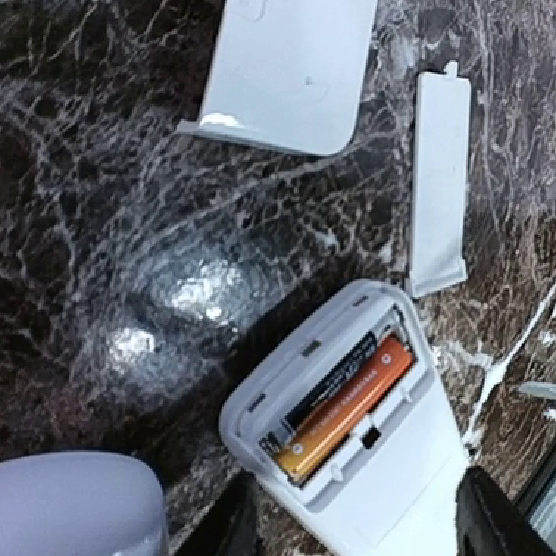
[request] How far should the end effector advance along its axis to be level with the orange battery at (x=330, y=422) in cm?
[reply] About 1.6 cm along the axis.
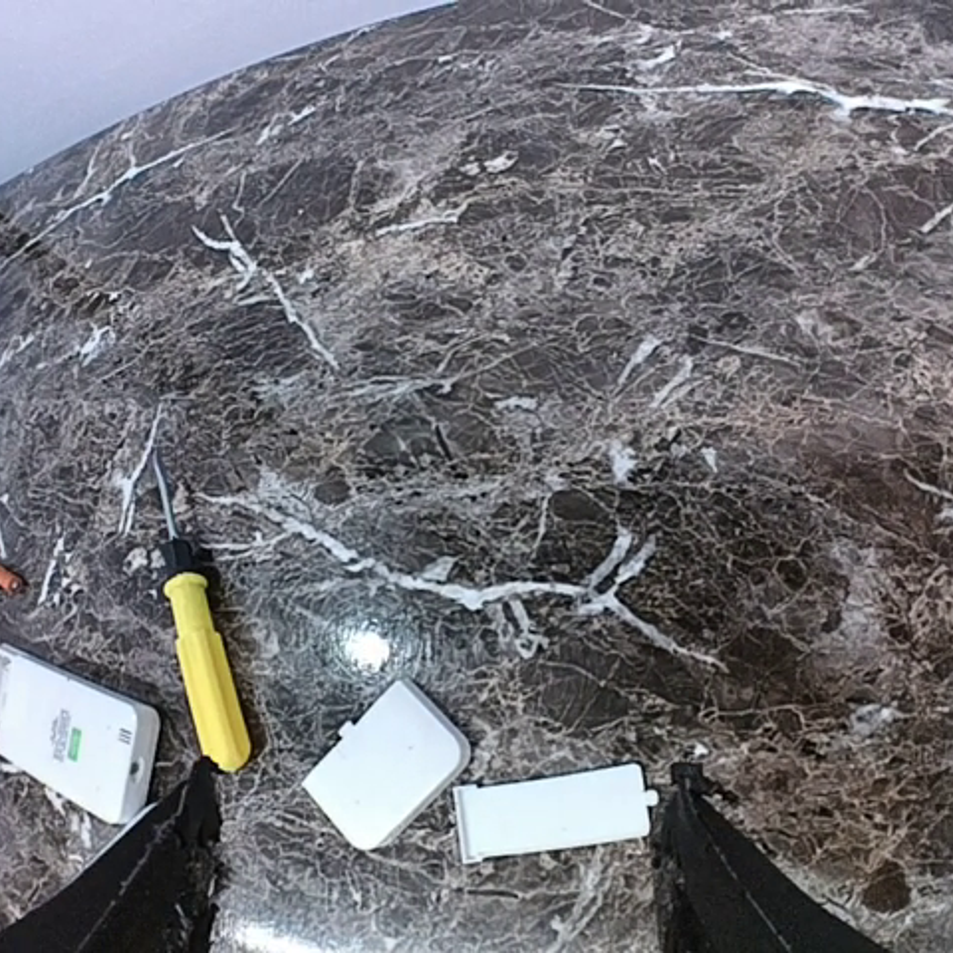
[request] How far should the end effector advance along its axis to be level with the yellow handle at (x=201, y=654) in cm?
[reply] About 13.3 cm along the axis.
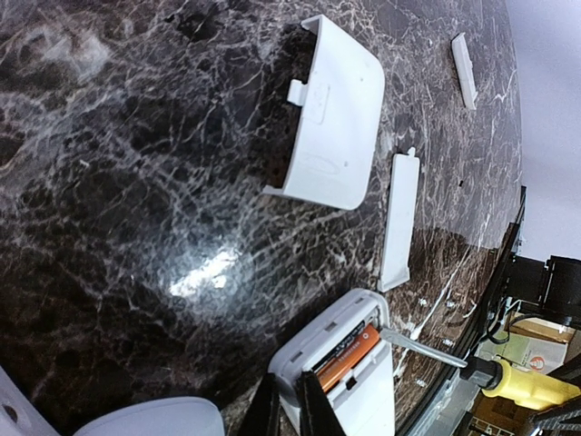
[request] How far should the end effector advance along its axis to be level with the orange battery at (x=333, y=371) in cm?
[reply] About 0.7 cm along the axis.
